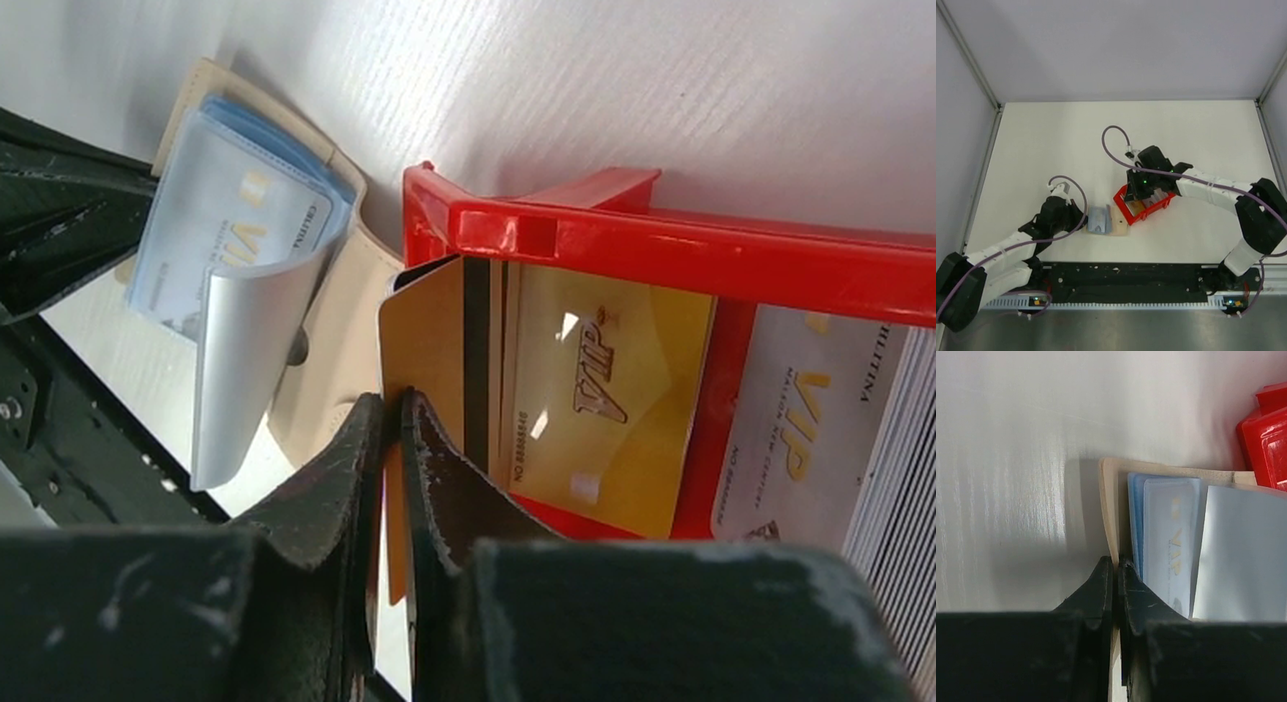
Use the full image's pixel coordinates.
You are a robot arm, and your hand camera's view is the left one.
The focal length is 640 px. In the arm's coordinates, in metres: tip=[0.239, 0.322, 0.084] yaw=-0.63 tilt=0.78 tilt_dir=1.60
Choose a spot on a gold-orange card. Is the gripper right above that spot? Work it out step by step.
Gold-orange card: at (436, 332)
Spot straight below the gripper: (508, 330)
Gap right in the picture ≈ 0.010 m (measured in the arm's xy plane; from this camera angle, the point appears left of the landing spot)
Gap up in the picture ≈ 0.018 m
Picture right, in the arm's axes = (cos(yaw), sin(yaw)) = (cos(-0.63), sin(-0.63)) = (0.808, -0.589)
Picture up, in the arm's axes = (-sin(yaw), cos(yaw)) = (0.589, 0.808)
Move = gap right × picture right + gap up × picture up = 0.010 × (0.808, -0.589) + 0.018 × (0.589, 0.808) = (0.019, 0.009) m
New position = tip + move = (0.239, 0.322) + (0.019, 0.009) = (0.258, 0.331) m
Distance to move = √(0.019² + 0.009²) = 0.021 m
Lined up (within 0.02 m)? 0.021 ≥ 0.02, so no
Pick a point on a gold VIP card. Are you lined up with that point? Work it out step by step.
Gold VIP card: at (608, 396)
Spot straight below the gripper: (508, 330)
Gap right in the picture ≈ 0.036 m
Gap up in the picture ≈ -0.011 m
Picture right, in the arm's axes = (cos(yaw), sin(yaw)) = (cos(-0.63), sin(-0.63)) = (0.808, -0.589)
Picture up, in the arm's axes = (-sin(yaw), cos(yaw)) = (0.589, 0.808)
Move = gap right × picture right + gap up × picture up = 0.036 × (0.808, -0.589) + (-0.011) × (0.589, 0.808) = (0.023, -0.030) m
New position = tip + move = (0.239, 0.322) + (0.023, -0.030) = (0.262, 0.292) m
Distance to move = √(0.023² + (-0.030)²) = 0.038 m
Lined up (within 0.02 m)? 0.038 ≥ 0.02, so no
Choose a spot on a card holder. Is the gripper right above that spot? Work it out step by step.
Card holder: at (332, 352)
Spot straight below the gripper: (508, 330)
Gap right in the picture ≈ -0.069 m
Gap up in the picture ≈ -0.021 m
Picture right, in the arm's axes = (cos(yaw), sin(yaw)) = (cos(-0.63), sin(-0.63)) = (0.808, -0.589)
Picture up, in the arm's axes = (-sin(yaw), cos(yaw)) = (0.589, 0.808)
Move = gap right × picture right + gap up × picture up = -0.069 × (0.808, -0.589) + (-0.021) × (0.589, 0.808) = (-0.068, 0.024) m
New position = tip + move = (0.239, 0.322) + (-0.068, 0.024) = (0.171, 0.346) m
Distance to move = √((-0.068)² + 0.024²) = 0.072 m
Lined up (within 0.02 m)? 0.072 ≥ 0.02, so no
